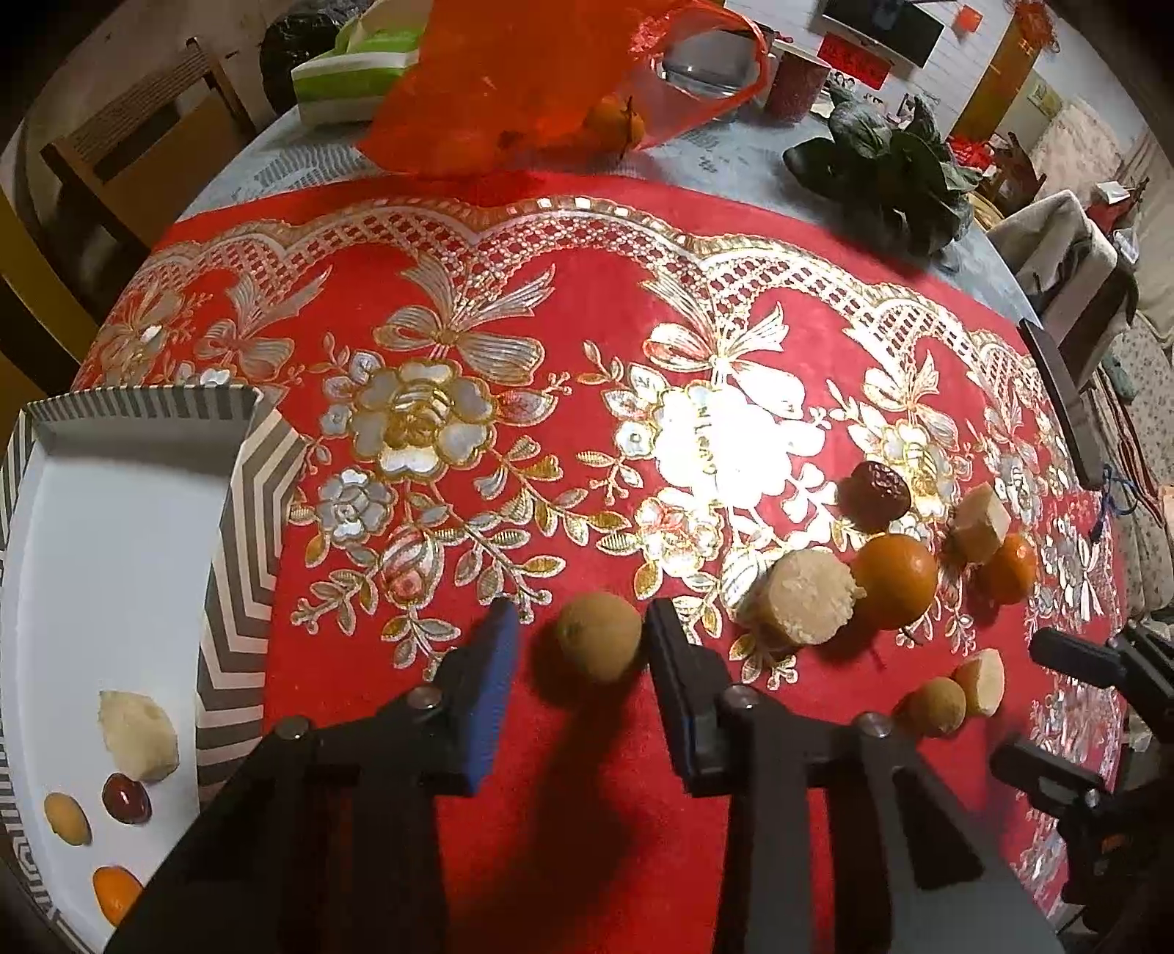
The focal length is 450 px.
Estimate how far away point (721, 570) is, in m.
0.141
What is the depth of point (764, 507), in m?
0.150
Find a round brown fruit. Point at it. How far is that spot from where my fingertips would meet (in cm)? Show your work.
Where the fingertips would meet: at (582, 611), depth: about 13.1 cm
Round brown fruit: at (596, 637), depth: about 11.0 cm
Ahead = object depth - fingertip depth = 11.0 - 13.1 = -2.1 cm
Right of the fingertips: about 0.4 cm
Down from the fingertips: about 0.1 cm
Straight-line distance = sqrt(ahead^2 + right^2 + down^2) = sqrt((-2.1)^2 + 0.4^2 + 0.1^2) = 2.1 cm
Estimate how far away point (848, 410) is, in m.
0.171
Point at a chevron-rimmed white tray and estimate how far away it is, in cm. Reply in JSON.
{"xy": [243, 514], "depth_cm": 10.0}
